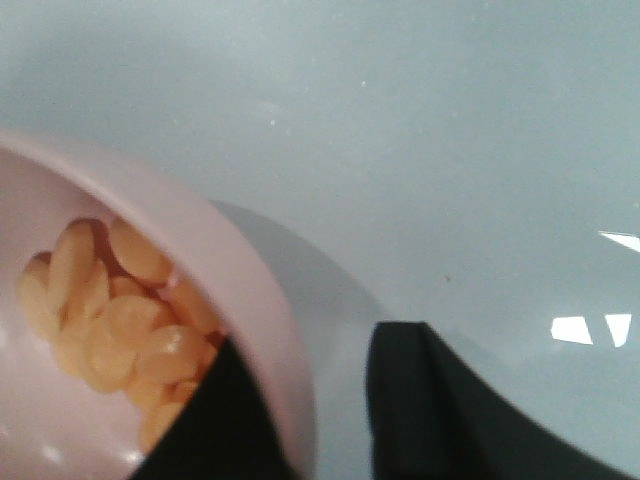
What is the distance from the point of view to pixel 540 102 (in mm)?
120

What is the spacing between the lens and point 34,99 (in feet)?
0.532

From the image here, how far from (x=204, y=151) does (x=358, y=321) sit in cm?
7.2

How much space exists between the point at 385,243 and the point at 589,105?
0.062 m

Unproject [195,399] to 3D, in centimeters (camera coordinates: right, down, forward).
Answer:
(-2.2, 2.9, 8.4)

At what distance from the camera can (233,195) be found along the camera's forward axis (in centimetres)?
15.4

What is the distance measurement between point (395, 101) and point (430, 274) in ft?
0.163

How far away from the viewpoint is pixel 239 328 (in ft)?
0.381

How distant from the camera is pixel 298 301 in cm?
16.0

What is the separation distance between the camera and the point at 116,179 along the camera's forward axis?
0.125 meters

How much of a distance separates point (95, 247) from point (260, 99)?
0.208 ft

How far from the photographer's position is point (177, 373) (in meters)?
0.140

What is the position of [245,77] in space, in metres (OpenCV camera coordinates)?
(-0.023, -0.044, 0.143)

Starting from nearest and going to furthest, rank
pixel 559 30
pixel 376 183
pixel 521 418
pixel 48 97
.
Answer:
pixel 521 418
pixel 559 30
pixel 376 183
pixel 48 97

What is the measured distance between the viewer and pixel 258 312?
12.8 centimetres

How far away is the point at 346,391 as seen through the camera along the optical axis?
163 millimetres

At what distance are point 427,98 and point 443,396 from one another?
76 millimetres

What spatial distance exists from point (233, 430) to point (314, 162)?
0.084 metres

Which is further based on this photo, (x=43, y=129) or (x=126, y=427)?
(x=43, y=129)

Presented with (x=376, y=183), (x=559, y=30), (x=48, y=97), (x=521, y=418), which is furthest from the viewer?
(x=48, y=97)

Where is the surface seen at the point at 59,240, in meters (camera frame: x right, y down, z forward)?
(-0.074, 0.003, 0.139)

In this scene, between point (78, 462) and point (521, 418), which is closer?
point (521, 418)
